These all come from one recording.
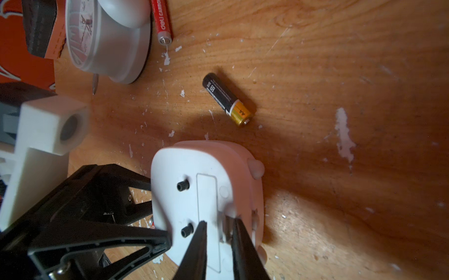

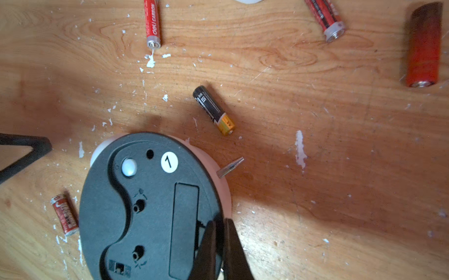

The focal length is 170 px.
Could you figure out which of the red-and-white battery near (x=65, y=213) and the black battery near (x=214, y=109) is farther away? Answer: red-and-white battery
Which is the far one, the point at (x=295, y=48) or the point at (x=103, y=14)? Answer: point at (x=103, y=14)
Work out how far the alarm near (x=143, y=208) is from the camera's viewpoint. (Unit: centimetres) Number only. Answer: 11.0
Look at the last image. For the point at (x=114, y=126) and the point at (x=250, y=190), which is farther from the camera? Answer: point at (x=114, y=126)
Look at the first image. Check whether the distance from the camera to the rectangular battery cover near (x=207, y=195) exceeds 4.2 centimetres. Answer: Yes
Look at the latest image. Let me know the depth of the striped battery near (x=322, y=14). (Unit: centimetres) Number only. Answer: 12.4
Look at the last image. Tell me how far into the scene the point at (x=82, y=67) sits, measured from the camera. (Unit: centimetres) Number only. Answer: 21.3
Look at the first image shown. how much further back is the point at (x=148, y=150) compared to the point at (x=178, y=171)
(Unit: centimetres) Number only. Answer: 9.6
